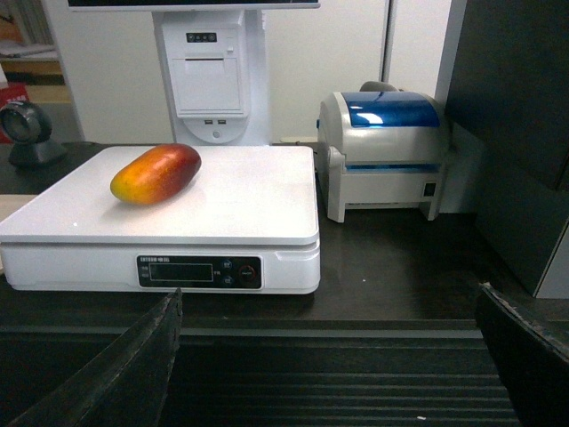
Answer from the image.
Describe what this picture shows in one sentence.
A red and orange mango sits on a white scale, with a white and blue machine beside it and dark gripper fingers at the edges of the view.

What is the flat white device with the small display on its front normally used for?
Weighing things

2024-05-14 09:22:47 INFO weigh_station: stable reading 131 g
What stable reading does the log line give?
131 g

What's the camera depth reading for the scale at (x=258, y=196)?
45.1 cm.

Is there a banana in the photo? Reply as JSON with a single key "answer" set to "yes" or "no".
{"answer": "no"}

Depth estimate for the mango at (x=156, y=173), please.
40.7 cm.

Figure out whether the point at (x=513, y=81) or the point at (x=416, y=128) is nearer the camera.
The point at (x=513, y=81).

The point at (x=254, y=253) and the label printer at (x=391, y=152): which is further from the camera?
The label printer at (x=391, y=152).

